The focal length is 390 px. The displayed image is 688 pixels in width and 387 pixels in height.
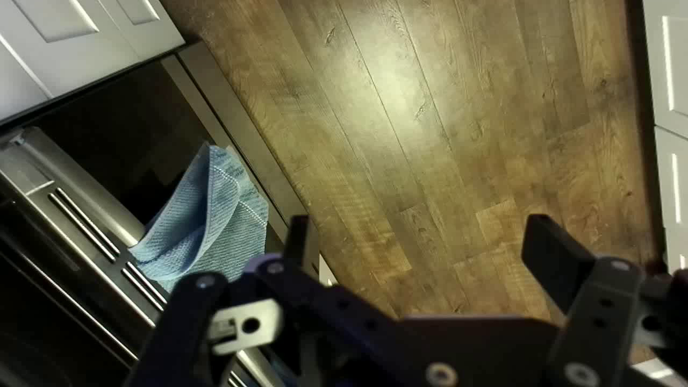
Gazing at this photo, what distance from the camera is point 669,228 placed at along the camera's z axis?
4.941 feet

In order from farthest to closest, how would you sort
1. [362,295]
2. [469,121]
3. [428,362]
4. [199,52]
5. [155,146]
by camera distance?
[362,295] → [469,121] → [199,52] → [155,146] → [428,362]

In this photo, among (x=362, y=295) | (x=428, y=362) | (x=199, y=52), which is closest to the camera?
(x=428, y=362)

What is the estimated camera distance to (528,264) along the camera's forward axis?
15.9 centimetres

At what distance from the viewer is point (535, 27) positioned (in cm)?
119.4

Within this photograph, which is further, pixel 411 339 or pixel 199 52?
pixel 199 52

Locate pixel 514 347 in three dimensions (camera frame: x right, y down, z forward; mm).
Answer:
(37, 34, 86)

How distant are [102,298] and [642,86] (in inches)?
62.39

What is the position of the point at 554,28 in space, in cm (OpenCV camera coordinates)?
(63.3, -50.2, 119.8)

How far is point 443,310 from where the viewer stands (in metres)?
1.72

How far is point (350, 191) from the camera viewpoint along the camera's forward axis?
56.14 inches

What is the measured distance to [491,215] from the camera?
150.5 centimetres

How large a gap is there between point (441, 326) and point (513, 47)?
1.32 meters

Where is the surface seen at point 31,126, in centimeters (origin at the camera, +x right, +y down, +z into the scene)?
(-38.6, -8.4, 48.4)

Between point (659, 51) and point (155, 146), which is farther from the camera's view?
point (659, 51)

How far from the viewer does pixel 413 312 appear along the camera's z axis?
1.72 metres

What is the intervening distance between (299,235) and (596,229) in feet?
5.73

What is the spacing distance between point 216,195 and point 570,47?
117.9 centimetres

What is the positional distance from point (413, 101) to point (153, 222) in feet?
3.17

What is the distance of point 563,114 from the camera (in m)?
1.33

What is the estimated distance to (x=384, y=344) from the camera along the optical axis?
77 mm

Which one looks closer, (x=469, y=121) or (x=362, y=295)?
(x=469, y=121)
